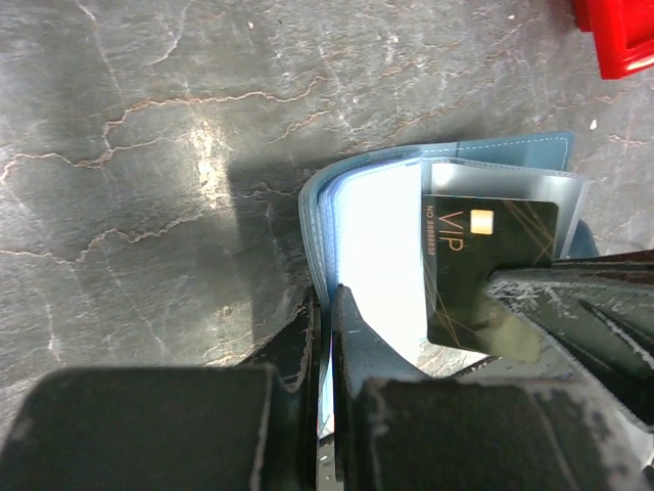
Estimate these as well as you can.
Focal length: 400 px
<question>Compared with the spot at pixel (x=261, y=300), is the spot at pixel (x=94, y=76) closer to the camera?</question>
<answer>yes</answer>
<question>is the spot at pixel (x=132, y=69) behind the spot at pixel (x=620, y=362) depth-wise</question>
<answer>no</answer>
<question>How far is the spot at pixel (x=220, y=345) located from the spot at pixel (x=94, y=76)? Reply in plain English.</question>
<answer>A string stretched from the spot at pixel (x=220, y=345) to the spot at pixel (x=94, y=76) would measure 9.6 cm.</answer>
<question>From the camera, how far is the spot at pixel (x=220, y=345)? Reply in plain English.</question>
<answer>The depth at the spot at pixel (x=220, y=345) is 15.0 cm.</answer>
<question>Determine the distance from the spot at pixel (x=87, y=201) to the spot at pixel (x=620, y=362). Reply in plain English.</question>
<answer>A string stretched from the spot at pixel (x=87, y=201) to the spot at pixel (x=620, y=362) would measure 19.9 cm.</answer>
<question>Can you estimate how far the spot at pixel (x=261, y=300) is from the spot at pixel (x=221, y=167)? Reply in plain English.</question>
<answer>The vector from the spot at pixel (x=221, y=167) to the spot at pixel (x=261, y=300) has a length of 5.3 cm.</answer>
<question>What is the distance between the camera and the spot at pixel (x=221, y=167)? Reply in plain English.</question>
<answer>The depth of the spot at pixel (x=221, y=167) is 12.9 cm.</answer>
